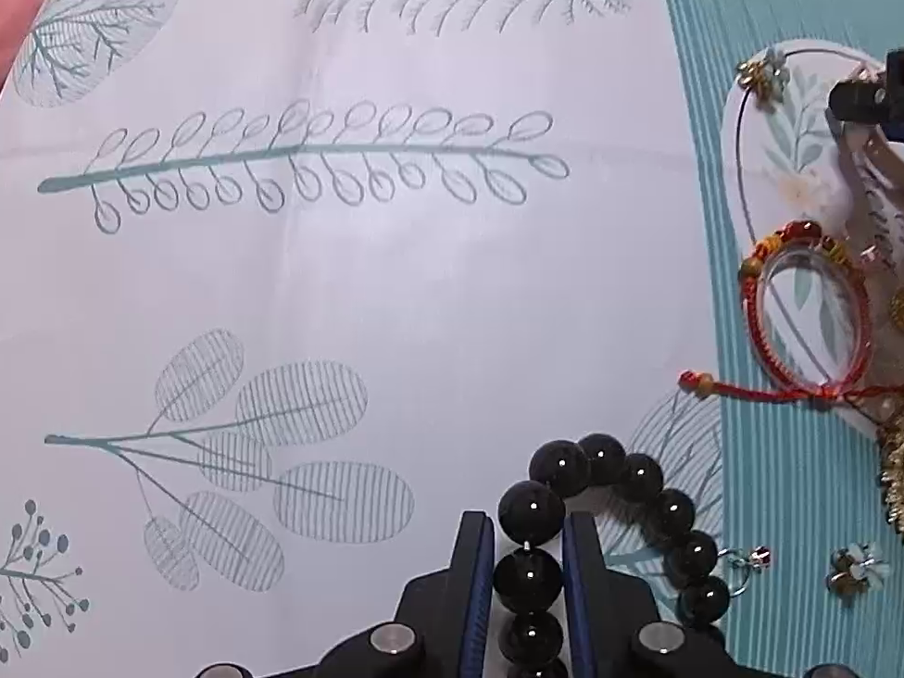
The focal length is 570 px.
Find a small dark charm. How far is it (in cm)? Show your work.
Position in the image: (557, 465)
Edges: (536, 450), (588, 482)
Size in pixels = sqrt((588 - 536)**2 + (482 - 450)**2) = 61 px
Actual size ~ 1.7 cm
Depth = focal length * actual size / size in pixels = 570 * 1.7 / 61 = 15.9 cm
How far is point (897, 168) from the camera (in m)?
0.203
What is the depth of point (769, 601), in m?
0.170
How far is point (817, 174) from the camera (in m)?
0.202
